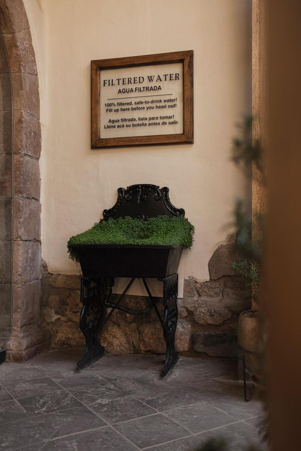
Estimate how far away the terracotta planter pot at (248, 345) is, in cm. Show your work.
Edge pixels: (250, 310), (251, 375)
True size ≈ 33.1 cm
Size in pixels = √((251 - 250)² + (375 - 310)²) = 65 px
Focal length ≈ 420 px
Distance from the camera = focal length × true size / size in pixels = 420 × 33.1 / 65 = 213.9 cm
